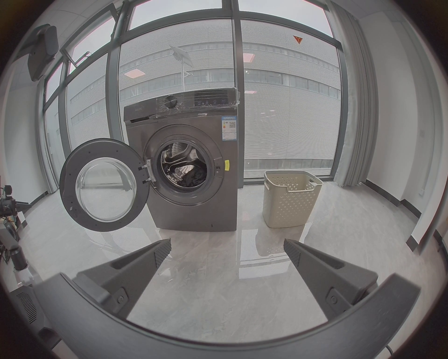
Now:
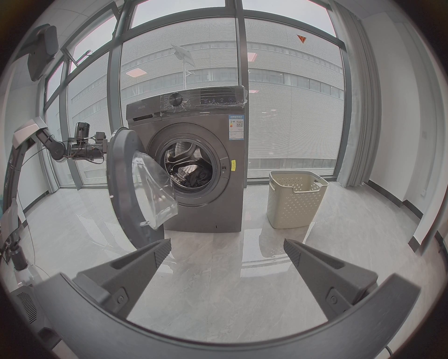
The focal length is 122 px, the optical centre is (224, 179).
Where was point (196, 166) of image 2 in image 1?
[192, 166]
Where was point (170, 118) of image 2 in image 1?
[166, 120]
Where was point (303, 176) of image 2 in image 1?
[298, 176]
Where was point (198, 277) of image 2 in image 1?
[194, 275]
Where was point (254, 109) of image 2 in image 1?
[253, 110]
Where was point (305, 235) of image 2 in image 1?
[302, 235]
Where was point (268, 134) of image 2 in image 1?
[264, 134]
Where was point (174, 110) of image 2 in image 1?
[169, 112]
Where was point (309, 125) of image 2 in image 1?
[306, 125]
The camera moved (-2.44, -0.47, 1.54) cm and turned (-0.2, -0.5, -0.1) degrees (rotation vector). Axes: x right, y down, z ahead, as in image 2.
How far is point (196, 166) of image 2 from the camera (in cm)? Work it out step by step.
Same point in image 1: (192, 166)
Lens distortion: small
Corrected for the turn = (192, 166) rotated by (0.2, 0.5, 0.1) degrees = (193, 166)
Disparity in x = 193 - 196 = -3 px, too small to triangulate
Depth by eye ≈ 67.2 cm
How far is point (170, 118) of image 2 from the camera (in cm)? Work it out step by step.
Same point in image 1: (166, 120)
Lens distortion: too large to triangulate
Depth by eye ≈ 48.5 cm
